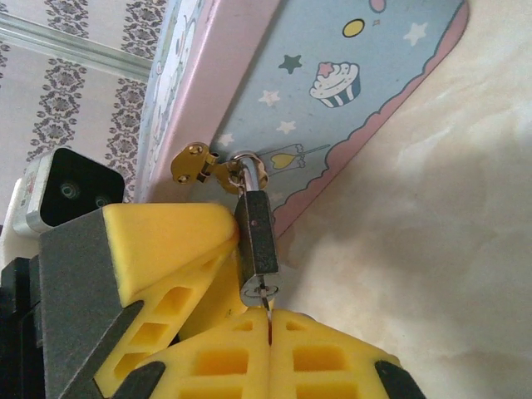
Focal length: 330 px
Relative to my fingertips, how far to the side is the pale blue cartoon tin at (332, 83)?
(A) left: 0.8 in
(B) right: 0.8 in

(B) right: 0.8 in

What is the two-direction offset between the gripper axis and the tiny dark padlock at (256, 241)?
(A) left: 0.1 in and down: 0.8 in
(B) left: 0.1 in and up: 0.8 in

(B) left: 0.1 in and up: 0.8 in

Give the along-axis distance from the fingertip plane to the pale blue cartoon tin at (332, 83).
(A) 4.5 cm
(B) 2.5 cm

(A) 4.5 cm

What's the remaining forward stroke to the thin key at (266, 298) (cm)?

1.0 cm

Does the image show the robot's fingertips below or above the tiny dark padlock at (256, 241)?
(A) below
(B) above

(A) below

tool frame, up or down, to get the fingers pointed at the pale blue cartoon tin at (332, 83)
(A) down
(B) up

(B) up

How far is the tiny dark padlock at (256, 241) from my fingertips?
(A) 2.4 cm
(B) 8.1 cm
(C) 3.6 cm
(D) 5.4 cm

(A) 2.4 cm

